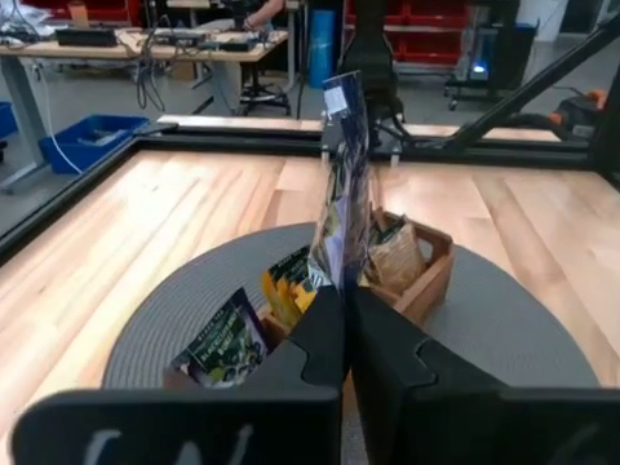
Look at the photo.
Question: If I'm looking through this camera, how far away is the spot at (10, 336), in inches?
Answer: 13.5 inches.

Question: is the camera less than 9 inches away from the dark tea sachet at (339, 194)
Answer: Yes.

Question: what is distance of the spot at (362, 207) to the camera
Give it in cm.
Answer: 11.5 centimeters.

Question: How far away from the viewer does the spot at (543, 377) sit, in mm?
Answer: 310 millimeters.

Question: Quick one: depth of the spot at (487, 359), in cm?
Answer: 32.5 centimeters.

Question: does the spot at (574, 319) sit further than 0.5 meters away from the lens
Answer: No.

